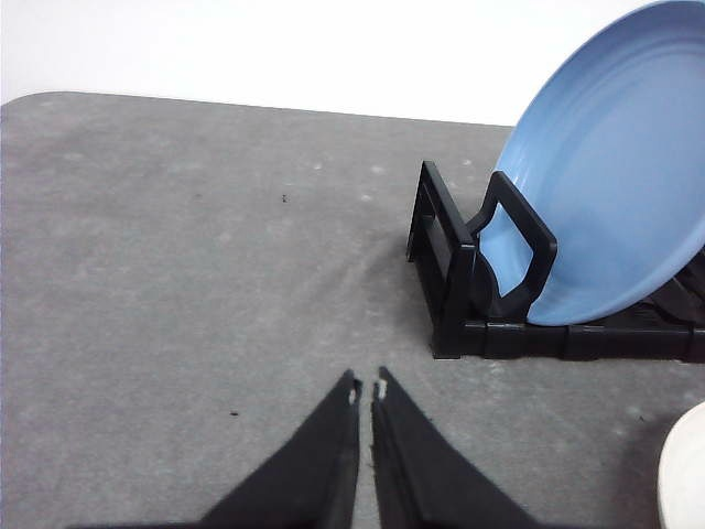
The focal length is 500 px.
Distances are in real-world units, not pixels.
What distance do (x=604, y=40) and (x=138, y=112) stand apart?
52.6 cm

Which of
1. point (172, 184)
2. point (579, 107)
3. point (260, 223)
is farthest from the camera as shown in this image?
point (172, 184)

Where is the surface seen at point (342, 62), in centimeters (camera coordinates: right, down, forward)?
(-3.3, -26.5, 66.1)

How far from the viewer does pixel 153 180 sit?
0.462 meters

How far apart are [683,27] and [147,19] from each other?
59.5cm

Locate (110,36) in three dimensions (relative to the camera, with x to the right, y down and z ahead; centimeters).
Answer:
(-32.3, -28.7, 63.5)

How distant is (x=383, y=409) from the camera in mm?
101

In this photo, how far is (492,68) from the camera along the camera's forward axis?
0.673 meters

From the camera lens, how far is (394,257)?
0.390 m

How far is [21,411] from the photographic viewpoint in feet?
0.783

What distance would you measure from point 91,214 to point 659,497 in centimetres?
41.3

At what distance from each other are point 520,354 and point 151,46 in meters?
0.601

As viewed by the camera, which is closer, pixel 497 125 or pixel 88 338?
pixel 88 338

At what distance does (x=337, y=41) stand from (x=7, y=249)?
1.507 ft

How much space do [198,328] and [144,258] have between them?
9.1 cm

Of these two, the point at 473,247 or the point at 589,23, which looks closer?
the point at 473,247

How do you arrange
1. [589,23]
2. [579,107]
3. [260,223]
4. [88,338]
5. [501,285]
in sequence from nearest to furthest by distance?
1. [88,338]
2. [501,285]
3. [579,107]
4. [260,223]
5. [589,23]

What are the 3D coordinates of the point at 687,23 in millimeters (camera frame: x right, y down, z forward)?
(174, -130, 271)

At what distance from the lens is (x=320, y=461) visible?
82 mm

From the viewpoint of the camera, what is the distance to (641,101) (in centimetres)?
30.4

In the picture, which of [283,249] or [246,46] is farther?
[246,46]

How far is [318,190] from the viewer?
480 millimetres

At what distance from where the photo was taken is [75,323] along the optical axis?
0.963 ft
